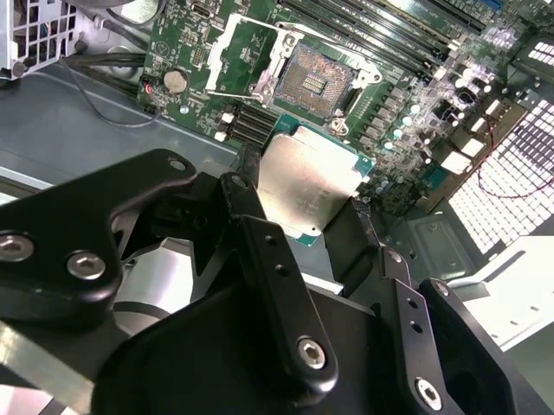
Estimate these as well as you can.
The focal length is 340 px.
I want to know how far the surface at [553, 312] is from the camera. 0.405 m.
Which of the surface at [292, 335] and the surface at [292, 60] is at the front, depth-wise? The surface at [292, 335].
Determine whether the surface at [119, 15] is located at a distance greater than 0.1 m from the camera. Yes.
